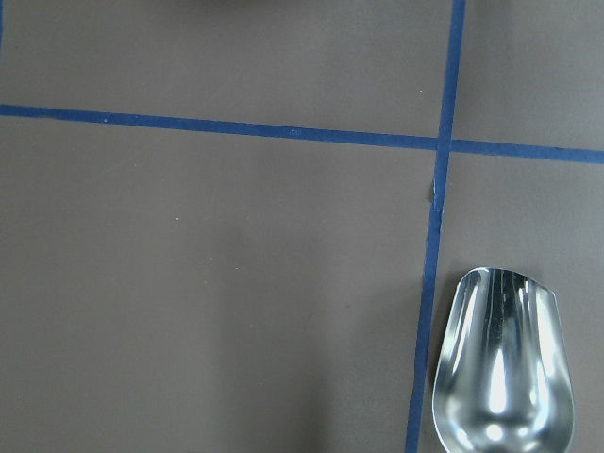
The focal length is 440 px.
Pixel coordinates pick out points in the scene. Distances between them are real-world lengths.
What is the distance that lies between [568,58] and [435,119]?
0.112 meters

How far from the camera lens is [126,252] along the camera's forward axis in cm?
37.9

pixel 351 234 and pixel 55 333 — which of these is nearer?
pixel 351 234

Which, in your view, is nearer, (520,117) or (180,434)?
(520,117)

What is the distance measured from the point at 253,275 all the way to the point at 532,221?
0.229 metres

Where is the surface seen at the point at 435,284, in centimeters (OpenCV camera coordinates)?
(10.7, 4.8, 35.2)

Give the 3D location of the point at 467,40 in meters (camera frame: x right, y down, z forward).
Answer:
(0.132, -0.148, 0.350)

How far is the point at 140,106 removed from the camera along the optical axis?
1.241 feet

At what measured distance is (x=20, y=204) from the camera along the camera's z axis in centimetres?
38.9

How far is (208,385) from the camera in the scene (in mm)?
371

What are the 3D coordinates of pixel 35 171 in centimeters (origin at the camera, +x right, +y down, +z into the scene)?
(-23.9, -4.8, 38.8)

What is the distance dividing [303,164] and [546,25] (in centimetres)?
22.1

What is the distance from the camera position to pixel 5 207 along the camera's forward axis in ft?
1.283

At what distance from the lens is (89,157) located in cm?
38.3

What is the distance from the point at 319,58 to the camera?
1.188 feet

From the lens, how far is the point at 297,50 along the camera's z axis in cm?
36.4

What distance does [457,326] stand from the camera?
1.117 ft

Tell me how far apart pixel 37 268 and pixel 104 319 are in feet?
0.253

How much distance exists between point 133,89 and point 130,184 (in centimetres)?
8.3

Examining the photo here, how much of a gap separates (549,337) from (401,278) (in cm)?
11.9

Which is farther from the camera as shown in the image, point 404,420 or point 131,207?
point 131,207
